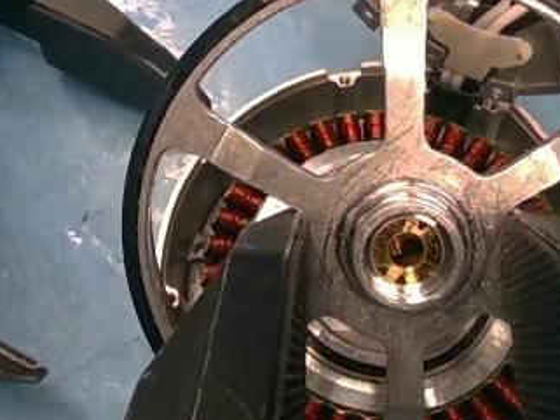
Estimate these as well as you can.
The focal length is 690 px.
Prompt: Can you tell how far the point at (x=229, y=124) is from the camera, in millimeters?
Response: around 100mm

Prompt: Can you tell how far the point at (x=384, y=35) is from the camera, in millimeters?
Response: around 95mm

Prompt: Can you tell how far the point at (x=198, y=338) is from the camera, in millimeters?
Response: around 72mm

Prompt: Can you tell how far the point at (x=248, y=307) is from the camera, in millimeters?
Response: around 74mm

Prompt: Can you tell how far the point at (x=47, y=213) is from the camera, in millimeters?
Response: around 195mm

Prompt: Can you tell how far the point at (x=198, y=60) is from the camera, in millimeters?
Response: around 98mm

